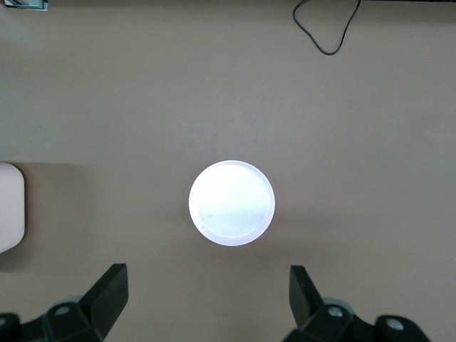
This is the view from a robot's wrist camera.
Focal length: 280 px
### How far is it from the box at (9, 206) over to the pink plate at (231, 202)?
Around 47.5cm, point to point.

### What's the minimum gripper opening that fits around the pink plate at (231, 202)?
18.7cm or so.

